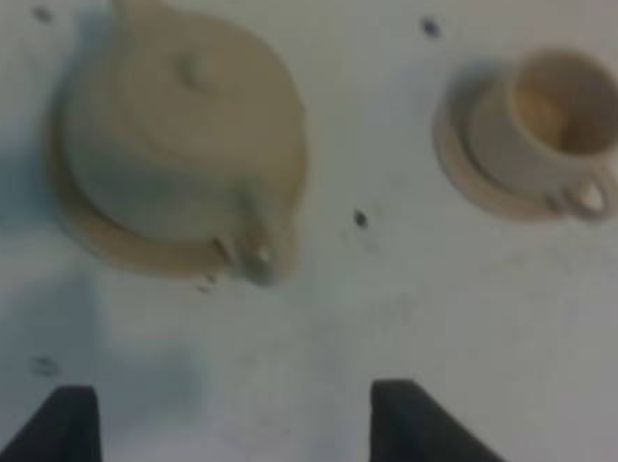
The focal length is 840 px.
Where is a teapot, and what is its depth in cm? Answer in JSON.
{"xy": [184, 131], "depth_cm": 27.7}
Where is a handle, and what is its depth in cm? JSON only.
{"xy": [259, 249], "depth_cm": 30.5}
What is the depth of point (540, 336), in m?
0.34
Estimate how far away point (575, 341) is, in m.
0.34
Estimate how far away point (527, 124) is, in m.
0.37
